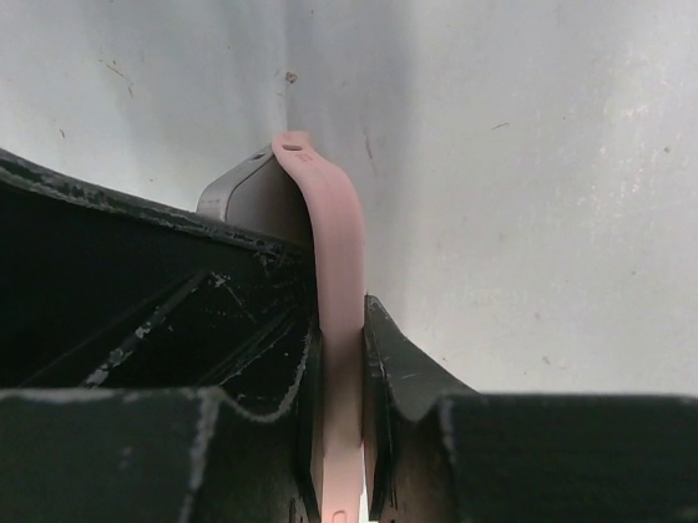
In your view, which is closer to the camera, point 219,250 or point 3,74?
point 219,250

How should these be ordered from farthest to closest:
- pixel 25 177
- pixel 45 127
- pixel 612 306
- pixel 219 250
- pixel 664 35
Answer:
pixel 45 127 → pixel 612 306 → pixel 664 35 → pixel 219 250 → pixel 25 177

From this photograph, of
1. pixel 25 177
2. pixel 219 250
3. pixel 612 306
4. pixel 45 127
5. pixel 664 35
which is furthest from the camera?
pixel 45 127

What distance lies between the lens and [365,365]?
111mm

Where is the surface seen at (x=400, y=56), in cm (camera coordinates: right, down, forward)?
(1.7, -6.8, 16.0)

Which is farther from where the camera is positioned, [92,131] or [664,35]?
[92,131]

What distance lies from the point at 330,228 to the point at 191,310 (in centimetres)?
3.3

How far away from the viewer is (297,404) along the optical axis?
7.4cm

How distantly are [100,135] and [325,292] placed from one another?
0.471ft

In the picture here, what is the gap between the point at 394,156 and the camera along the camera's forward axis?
0.569 ft

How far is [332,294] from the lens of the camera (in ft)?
0.35

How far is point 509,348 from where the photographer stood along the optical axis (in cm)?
19.4

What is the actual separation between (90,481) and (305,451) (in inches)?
2.02

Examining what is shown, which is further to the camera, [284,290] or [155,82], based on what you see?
[155,82]

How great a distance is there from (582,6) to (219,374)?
0.14 meters

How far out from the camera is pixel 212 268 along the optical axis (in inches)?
4.07

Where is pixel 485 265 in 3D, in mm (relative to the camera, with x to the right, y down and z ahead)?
(51, 2, 183)

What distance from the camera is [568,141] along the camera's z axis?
0.522 ft

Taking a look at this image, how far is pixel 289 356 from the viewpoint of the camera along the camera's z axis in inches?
3.81

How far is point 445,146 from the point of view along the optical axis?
16.8 centimetres

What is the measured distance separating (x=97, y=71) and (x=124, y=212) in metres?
0.13

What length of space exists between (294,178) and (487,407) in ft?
0.27

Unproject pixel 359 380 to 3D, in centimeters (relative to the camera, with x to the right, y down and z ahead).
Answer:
(0.3, 2.8, 11.6)
